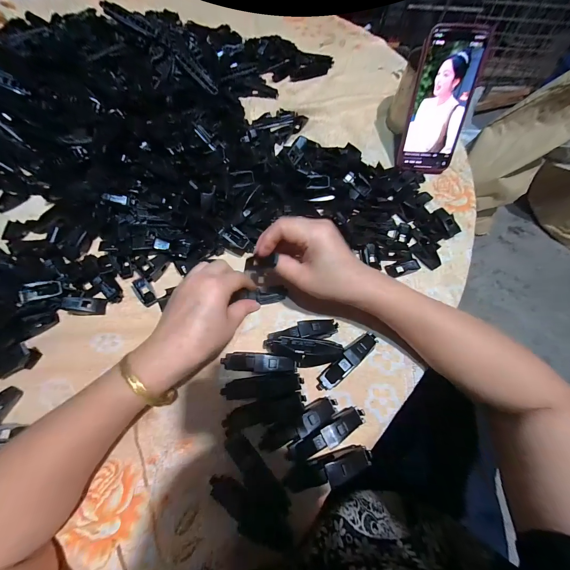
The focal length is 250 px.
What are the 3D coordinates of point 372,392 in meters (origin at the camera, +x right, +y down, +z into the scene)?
(0.091, 0.113, 0.263)

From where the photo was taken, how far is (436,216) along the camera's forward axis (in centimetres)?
33.8

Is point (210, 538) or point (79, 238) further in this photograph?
point (79, 238)

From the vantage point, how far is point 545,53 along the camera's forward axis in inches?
50.45

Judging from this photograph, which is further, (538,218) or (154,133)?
(538,218)

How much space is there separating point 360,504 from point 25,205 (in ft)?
1.98

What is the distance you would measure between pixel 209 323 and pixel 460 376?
249 mm

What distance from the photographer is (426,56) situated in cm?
31.5

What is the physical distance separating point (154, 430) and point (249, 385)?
0.10m

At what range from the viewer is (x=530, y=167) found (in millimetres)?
822

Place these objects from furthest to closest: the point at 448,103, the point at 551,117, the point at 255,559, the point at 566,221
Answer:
the point at 566,221, the point at 551,117, the point at 448,103, the point at 255,559

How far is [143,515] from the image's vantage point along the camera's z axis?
22.0 centimetres

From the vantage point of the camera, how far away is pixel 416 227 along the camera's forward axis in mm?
342

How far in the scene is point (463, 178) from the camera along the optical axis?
37.9cm

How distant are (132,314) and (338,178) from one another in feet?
1.05

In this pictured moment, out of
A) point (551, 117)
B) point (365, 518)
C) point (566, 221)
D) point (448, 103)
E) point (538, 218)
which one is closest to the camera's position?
point (365, 518)

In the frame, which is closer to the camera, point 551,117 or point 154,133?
point 154,133

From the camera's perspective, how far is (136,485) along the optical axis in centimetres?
22.9

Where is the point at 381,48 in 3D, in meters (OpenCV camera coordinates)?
(0.200, -0.493, 0.524)

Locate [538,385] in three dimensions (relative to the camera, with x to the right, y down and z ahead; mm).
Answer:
(232, 92, 230)

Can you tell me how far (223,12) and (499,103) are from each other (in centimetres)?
141.8

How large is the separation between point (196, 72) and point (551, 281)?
5.207ft

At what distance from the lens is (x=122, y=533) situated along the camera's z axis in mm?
215
